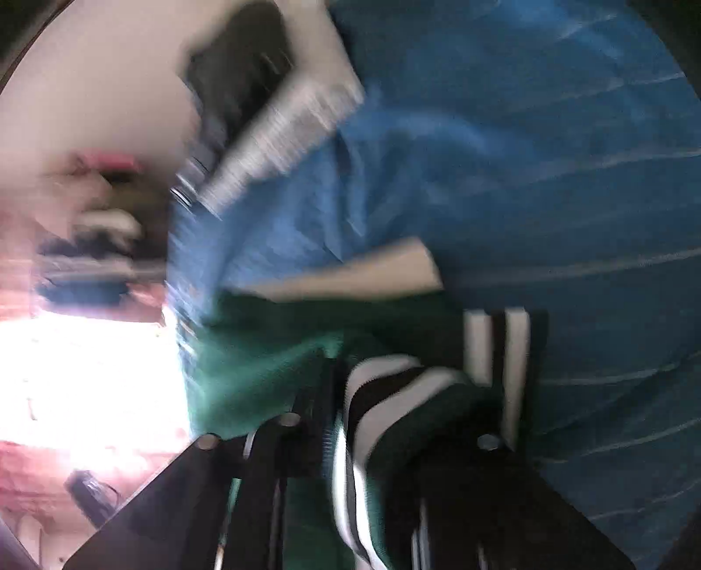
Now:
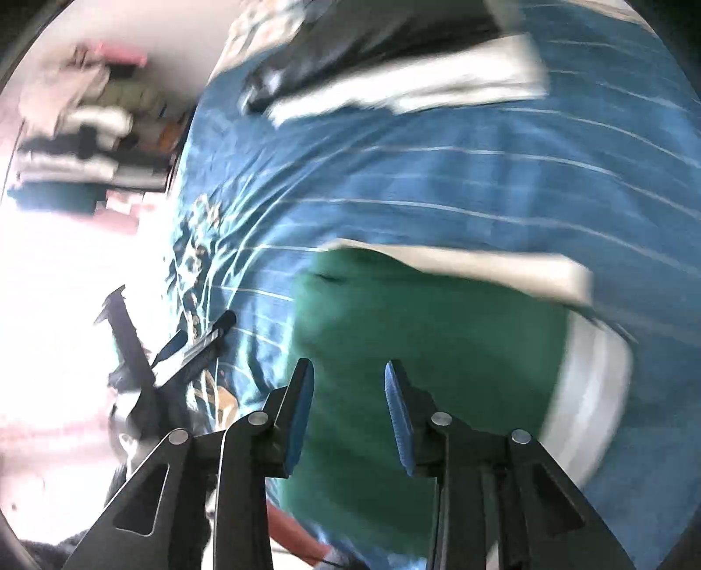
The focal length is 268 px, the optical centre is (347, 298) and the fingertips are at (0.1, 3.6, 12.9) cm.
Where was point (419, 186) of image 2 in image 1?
[290, 226]
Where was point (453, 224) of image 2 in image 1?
[314, 251]
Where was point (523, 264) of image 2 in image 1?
[365, 268]
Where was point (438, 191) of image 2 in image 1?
[302, 224]
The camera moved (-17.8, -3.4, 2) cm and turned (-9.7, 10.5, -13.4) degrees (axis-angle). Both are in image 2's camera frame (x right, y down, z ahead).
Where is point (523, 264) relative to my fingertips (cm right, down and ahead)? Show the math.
In image 1: (365, 268)
Lens distortion: too large to triangulate
Depth by eye ≈ 19.8 cm
Right of the camera ≈ 15.5 cm
Down from the camera ≈ -3.0 cm
From the fingertips = (right, down, depth) − fingertips = (15.5, -3.0, 19.8) − (0.1, 3.6, 12.9) = (15.4, -6.6, 6.9) cm
Between the fingers? no
